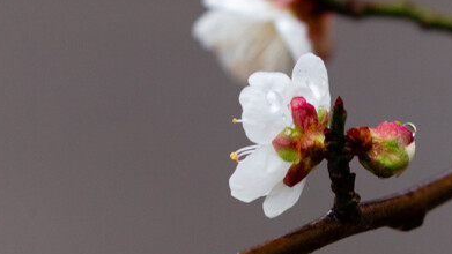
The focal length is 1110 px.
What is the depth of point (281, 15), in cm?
20.7
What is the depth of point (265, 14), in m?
0.20
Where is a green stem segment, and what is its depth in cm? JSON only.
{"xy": [340, 167], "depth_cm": 14.1}
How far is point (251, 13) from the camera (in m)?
0.20
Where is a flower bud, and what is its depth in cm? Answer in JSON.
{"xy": [383, 147], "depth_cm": 15.1}
